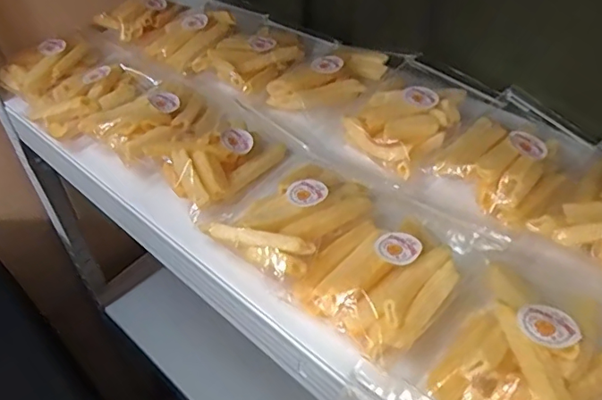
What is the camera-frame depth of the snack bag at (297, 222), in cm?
38.9
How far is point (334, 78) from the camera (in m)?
0.491
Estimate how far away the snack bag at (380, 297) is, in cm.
35.0
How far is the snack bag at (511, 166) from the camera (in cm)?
40.8
